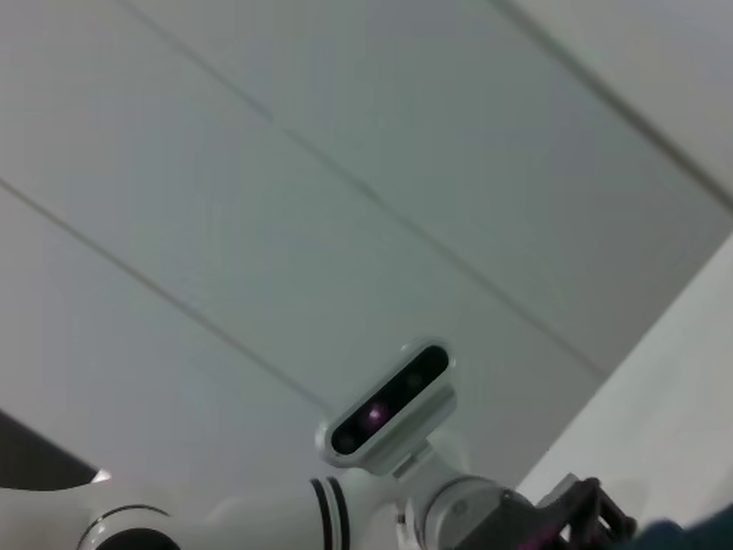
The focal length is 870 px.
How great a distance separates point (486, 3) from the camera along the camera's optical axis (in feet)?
4.76

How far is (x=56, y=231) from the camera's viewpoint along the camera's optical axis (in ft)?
5.10

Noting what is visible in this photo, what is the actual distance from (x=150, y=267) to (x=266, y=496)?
3.475 ft

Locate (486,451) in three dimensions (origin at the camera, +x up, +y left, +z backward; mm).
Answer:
(-341, -231, -1669)

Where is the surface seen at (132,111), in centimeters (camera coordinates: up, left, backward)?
(28.0, 39.8, -150.3)

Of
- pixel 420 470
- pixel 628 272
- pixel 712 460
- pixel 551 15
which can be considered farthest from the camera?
pixel 628 272

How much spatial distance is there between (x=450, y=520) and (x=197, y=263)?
1.19m

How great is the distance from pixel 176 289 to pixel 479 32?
697mm

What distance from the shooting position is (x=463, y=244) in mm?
1574

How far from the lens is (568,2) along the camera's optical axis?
1268 mm

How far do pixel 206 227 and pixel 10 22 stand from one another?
458mm

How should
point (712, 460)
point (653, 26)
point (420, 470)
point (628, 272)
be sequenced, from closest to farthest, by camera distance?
point (420, 470)
point (712, 460)
point (653, 26)
point (628, 272)

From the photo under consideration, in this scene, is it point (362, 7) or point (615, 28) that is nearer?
point (615, 28)

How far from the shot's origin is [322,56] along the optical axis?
4.864 feet

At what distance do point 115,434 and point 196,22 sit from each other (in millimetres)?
767

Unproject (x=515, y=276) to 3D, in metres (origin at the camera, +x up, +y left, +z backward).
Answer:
(-0.003, -0.272, -1.589)

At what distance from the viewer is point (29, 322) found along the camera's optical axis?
1590 mm

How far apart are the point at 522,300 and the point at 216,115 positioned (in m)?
0.64

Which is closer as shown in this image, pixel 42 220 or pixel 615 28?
pixel 615 28

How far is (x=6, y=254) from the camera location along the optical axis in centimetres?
156.0

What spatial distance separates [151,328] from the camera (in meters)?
1.60

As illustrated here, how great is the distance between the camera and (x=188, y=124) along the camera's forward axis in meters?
1.51

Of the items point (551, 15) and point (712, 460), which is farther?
point (551, 15)
